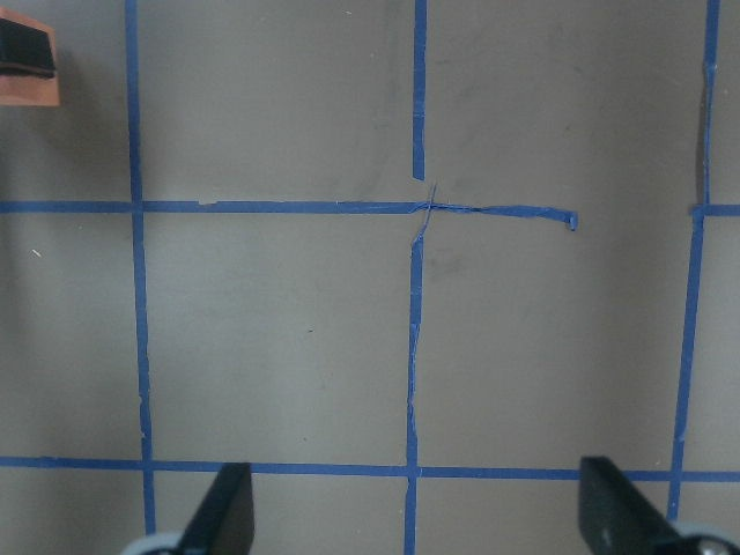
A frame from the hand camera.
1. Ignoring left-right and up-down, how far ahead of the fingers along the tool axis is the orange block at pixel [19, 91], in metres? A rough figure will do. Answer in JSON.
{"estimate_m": 0.24}
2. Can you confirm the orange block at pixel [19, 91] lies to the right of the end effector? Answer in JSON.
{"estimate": false}
